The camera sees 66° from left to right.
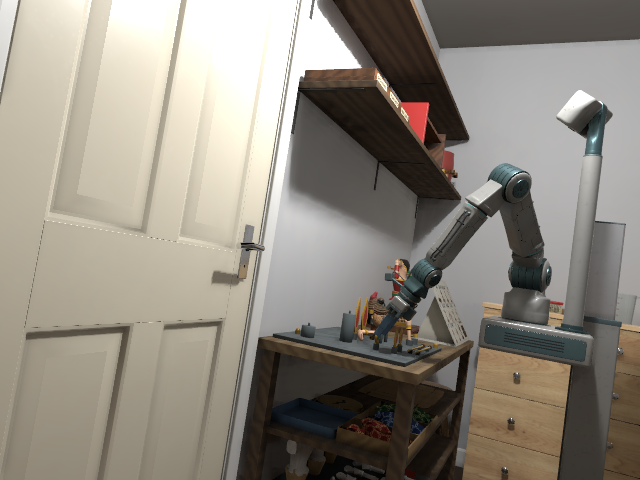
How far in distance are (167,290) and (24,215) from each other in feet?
1.238

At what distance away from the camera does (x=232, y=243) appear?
4.355 feet

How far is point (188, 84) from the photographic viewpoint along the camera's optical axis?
109.0 centimetres

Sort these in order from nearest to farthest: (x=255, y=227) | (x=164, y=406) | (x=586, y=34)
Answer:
1. (x=164, y=406)
2. (x=255, y=227)
3. (x=586, y=34)

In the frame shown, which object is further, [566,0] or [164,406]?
[566,0]

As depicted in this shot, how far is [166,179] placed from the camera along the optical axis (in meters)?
1.061

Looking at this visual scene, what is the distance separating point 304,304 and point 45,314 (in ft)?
3.321

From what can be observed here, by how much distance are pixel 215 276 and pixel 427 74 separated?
1415 mm

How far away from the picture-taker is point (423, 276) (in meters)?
1.429

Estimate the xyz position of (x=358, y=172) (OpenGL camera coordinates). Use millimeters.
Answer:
(163, 286, -2093)

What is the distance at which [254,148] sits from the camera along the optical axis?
1356 mm

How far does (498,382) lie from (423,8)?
2.008 metres

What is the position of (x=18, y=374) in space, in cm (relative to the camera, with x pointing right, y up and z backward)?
(-49.6, -22.1, -81.2)

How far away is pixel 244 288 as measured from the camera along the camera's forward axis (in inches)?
54.73

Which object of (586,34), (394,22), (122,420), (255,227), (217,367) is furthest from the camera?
(586,34)

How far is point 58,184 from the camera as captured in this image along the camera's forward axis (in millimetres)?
843

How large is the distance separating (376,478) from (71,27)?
1.569 metres

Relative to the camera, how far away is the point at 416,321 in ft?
9.910

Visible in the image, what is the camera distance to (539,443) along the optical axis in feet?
7.517

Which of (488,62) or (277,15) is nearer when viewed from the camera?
(277,15)

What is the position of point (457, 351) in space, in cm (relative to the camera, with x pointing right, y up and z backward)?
(52.7, -42.7, -189.2)

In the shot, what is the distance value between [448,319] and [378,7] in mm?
1242

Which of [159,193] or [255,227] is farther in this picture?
[255,227]
